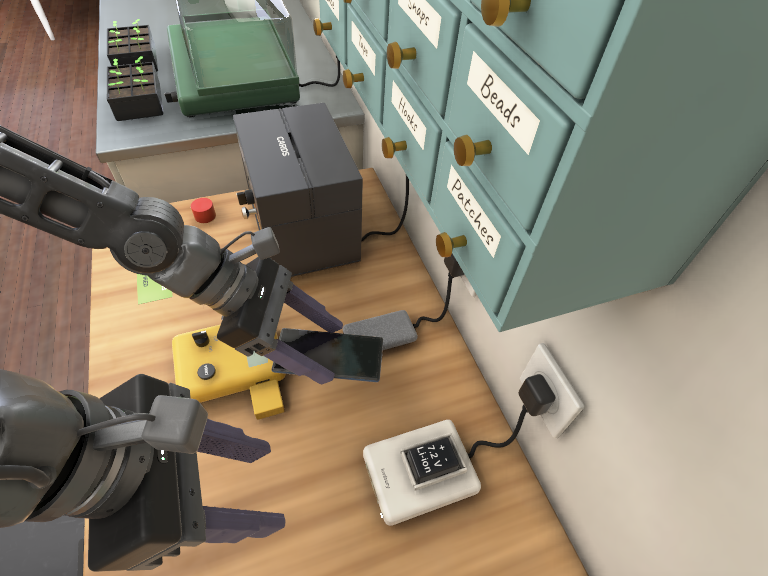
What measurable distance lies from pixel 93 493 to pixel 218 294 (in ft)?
0.934

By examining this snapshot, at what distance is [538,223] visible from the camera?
257mm

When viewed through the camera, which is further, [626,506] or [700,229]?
[626,506]

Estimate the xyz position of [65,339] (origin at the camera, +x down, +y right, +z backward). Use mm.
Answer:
(171, -1060, -1607)

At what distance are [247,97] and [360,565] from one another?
33.69 inches

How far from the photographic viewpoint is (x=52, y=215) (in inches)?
17.87

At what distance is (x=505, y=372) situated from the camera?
0.672 m

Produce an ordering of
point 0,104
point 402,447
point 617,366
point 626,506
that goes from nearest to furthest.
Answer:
point 617,366, point 626,506, point 402,447, point 0,104

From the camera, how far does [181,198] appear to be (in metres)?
1.030

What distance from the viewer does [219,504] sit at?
60.6 cm

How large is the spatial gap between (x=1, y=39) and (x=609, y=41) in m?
3.802

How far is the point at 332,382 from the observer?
72.0cm

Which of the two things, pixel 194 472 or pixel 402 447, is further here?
pixel 402 447

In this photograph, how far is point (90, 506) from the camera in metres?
0.269

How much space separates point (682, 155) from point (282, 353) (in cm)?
44.9

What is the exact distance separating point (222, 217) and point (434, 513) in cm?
64.5

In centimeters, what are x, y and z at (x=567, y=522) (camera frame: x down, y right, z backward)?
(29.3, 23.0, -60.4)

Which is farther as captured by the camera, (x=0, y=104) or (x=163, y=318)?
(x=0, y=104)

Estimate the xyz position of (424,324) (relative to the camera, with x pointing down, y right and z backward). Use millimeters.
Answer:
(60, 67, -794)

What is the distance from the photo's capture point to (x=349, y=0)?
16.31 inches

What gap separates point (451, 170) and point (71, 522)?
3.832 feet

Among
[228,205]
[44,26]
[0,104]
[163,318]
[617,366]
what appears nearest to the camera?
[617,366]

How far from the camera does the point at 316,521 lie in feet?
1.965
